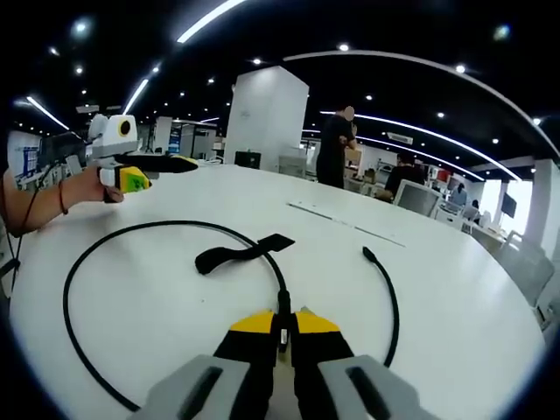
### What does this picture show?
A wide-angle view of a white table in an office, with a black cable and a short black strap on it, gripper jaws at the bottom, and people in the background.

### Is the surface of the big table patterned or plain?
Plain white

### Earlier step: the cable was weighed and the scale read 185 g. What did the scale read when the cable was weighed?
The scale read 185 g.

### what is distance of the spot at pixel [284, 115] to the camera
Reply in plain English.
Estimated at 2.701 m.

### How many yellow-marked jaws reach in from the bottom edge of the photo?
Two

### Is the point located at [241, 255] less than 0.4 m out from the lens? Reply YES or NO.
YES

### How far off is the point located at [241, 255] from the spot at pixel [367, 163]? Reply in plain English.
About 6.291 m apart.

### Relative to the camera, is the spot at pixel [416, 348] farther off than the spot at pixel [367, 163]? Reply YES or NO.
NO

